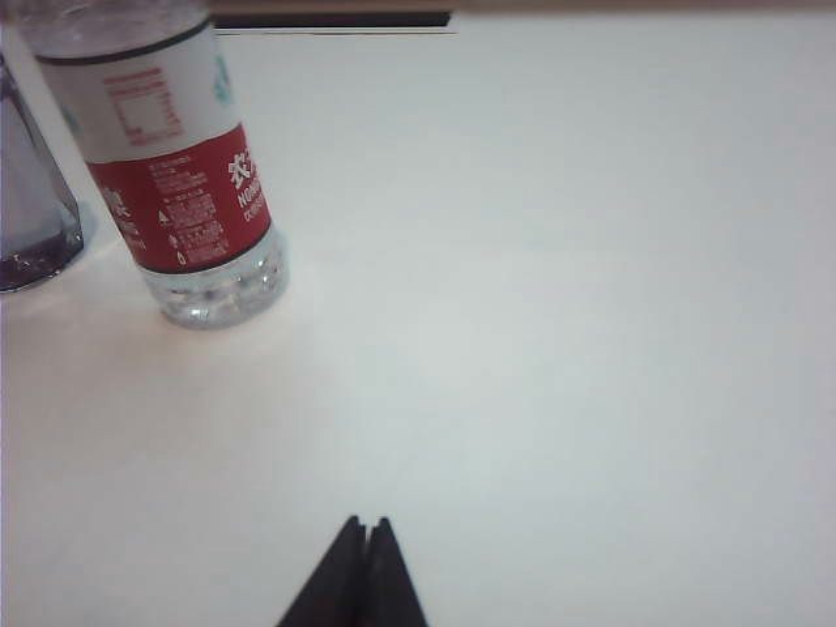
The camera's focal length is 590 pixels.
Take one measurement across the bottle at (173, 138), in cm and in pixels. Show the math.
Real size ≈ 6.0 cm
Edge pixels: (93, 178), (234, 109)
Apparent size = √((234 − 93)² + (178 − 109)²) = 157 px
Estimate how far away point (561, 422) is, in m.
0.228
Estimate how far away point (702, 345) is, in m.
0.252
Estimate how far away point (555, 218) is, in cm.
32.8
